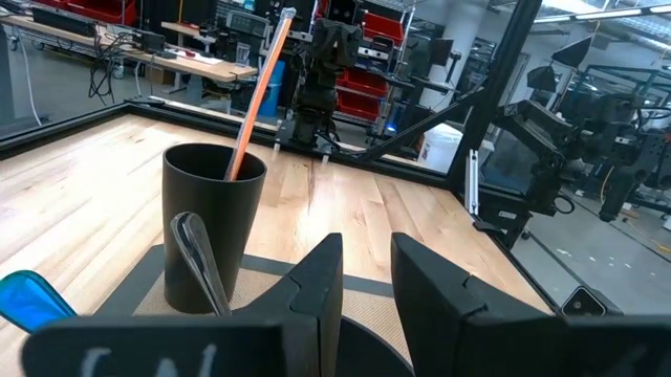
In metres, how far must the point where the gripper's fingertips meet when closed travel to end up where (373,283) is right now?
0.306

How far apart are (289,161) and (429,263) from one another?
0.645 m

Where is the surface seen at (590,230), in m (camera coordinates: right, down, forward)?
(2.726, 0.425, 3.629)

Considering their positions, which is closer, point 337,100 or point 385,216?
point 385,216

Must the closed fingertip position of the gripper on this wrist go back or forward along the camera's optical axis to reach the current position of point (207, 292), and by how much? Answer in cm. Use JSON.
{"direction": "forward", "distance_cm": 9.0}

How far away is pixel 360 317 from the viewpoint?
342 mm

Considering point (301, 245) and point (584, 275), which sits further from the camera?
point (584, 275)

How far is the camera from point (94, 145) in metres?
0.533

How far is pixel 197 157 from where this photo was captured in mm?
291

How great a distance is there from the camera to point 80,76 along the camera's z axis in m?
3.532

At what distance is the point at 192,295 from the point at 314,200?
305mm

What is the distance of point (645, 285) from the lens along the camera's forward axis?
2.696 metres

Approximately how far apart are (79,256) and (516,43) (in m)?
0.820

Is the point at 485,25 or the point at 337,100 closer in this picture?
the point at 337,100

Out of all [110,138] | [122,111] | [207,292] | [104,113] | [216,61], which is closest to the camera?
[207,292]

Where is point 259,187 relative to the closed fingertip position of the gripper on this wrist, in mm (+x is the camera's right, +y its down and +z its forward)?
(-73, -22, 160)

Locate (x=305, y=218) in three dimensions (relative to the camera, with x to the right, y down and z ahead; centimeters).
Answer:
(-4.8, 4.0, 50.4)

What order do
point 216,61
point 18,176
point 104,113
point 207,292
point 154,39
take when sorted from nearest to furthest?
point 207,292, point 18,176, point 104,113, point 154,39, point 216,61

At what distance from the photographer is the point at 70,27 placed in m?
1.912

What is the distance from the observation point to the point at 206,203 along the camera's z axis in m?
0.240

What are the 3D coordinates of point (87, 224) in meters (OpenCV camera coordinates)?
(-0.266, 0.035, 0.357)

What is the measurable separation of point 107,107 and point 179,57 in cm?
173.7

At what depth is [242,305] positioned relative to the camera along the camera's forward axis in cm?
31.5

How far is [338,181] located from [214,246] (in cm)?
43.4

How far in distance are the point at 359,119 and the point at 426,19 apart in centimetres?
160.9

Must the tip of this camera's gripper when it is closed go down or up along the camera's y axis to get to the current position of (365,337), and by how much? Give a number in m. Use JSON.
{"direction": "down", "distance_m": 0.076}

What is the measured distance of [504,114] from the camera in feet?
2.789
